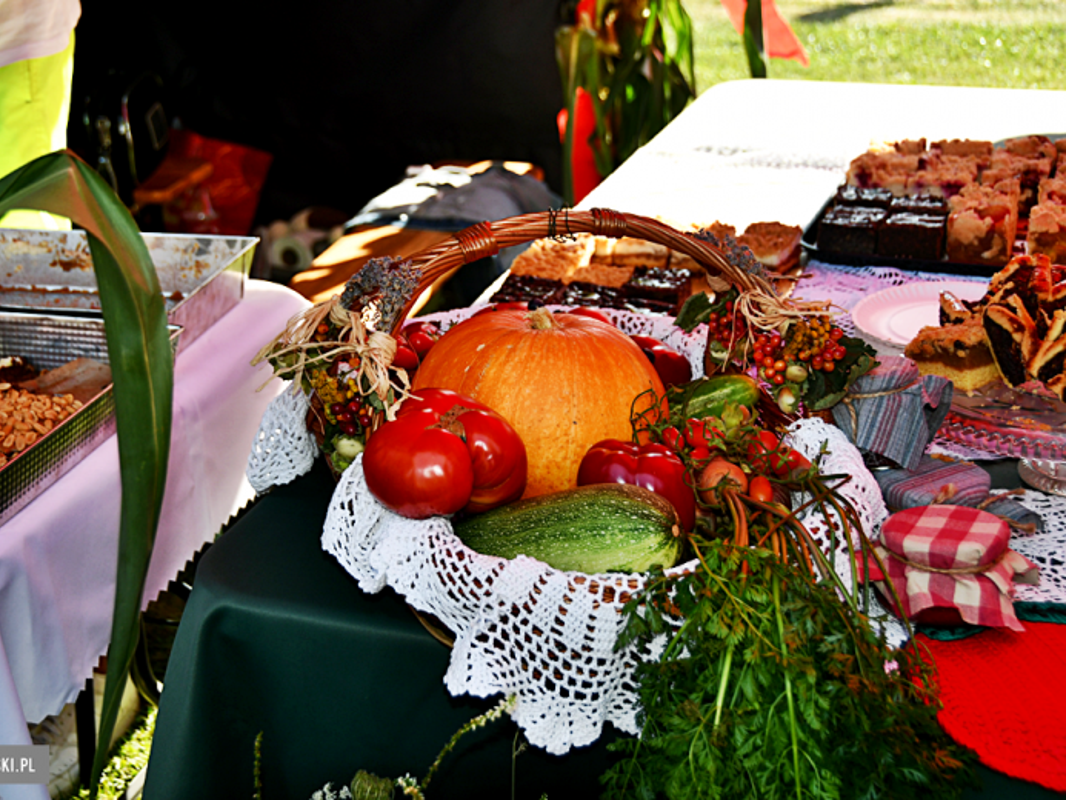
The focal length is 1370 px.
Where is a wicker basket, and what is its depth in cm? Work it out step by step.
Location: (476, 242)
Edge pixels: (259, 357), (748, 256)
Apparent size = sqrt((748 - 259)**2 + (357 - 256)**2) = 499 px
Real size ~ 44.4 cm
Depth = focal length * real size / apparent size = 1370 * 44.4 / 499 = 121.9 cm
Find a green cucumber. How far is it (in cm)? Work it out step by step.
Location: (582, 530)
Edge pixels: (456, 530), (679, 530)
Apparent size = 679 - 456 = 223 px
Real size ~ 16.0 cm
Depth = focal length * real size / apparent size = 1370 * 16.0 / 223 = 98.3 cm
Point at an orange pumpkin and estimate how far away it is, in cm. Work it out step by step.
Location: (546, 383)
Edge pixels: (436, 346), (626, 411)
Apparent size = sqrt((626 - 436)**2 + (411 - 346)**2) = 201 px
Real size ~ 16.9 cm
Depth = focal length * real size / apparent size = 1370 * 16.9 / 201 = 115.2 cm
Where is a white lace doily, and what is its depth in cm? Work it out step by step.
Location: (534, 597)
Edge pixels: (363, 588), (880, 505)
Apparent size = sqrt((880 - 363)**2 + (588 - 505)**2) = 524 px
Real size ~ 37.2 cm
Depth = focal length * real size / apparent size = 1370 * 37.2 / 524 = 97.3 cm
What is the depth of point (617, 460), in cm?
105.1
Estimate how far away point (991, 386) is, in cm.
137.2
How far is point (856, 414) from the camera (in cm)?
119.6
